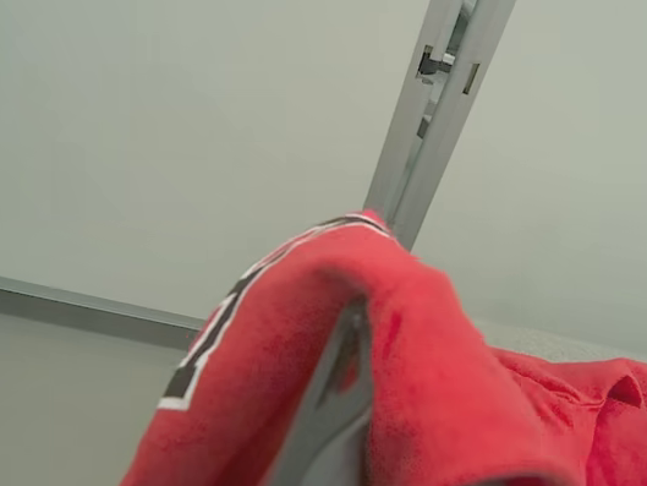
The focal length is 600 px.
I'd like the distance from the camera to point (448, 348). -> approximately 93 mm
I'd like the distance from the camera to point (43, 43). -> approximately 655 mm
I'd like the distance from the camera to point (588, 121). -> approximately 681 mm
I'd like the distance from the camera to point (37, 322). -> approximately 836 mm
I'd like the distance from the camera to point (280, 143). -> approximately 707 mm
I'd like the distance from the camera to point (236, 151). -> approximately 713 mm
